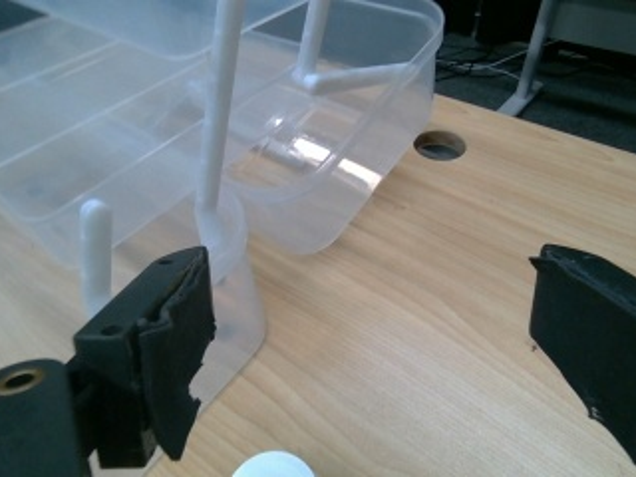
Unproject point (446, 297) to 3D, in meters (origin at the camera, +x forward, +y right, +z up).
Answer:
(0.294, 0.088, -0.040)

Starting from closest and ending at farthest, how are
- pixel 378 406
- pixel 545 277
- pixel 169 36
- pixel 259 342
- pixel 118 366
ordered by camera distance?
1. pixel 118 366
2. pixel 545 277
3. pixel 169 36
4. pixel 378 406
5. pixel 259 342

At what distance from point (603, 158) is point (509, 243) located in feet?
0.497

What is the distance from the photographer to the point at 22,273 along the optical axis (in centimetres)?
33.7

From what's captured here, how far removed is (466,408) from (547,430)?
0.143 ft

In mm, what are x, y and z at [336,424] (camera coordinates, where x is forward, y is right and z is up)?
(242, 11, -104)

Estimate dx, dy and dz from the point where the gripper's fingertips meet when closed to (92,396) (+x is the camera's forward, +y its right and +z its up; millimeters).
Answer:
(-48, -46, -17)

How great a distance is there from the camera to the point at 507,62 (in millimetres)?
1806

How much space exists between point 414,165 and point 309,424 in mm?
246

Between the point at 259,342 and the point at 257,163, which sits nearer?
the point at 259,342

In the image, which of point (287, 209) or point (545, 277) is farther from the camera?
point (287, 209)

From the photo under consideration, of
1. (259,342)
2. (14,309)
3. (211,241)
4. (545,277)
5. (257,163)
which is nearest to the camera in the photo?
(545,277)

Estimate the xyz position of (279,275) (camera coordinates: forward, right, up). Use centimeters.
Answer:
(31.8, -2.8, -2.7)

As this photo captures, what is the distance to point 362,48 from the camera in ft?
1.175

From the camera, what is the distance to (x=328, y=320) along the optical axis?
28.8 centimetres

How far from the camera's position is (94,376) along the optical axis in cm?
6.5

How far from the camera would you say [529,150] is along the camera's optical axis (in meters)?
0.397

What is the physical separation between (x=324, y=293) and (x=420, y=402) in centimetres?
9.7

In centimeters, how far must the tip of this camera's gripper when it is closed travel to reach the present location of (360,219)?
24.2

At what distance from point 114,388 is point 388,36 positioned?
33.5 centimetres

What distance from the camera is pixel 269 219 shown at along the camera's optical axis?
0.880 ft

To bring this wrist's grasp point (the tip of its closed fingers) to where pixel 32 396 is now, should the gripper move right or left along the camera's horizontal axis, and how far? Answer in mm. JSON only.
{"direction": "left", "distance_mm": 50}

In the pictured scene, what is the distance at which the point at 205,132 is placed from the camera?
183mm

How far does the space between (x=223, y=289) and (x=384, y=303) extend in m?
0.120

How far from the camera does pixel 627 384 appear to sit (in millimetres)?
67

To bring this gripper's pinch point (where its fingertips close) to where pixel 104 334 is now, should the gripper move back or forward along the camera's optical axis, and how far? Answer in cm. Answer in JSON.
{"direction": "back", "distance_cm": 4.8}

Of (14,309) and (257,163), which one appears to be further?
(257,163)
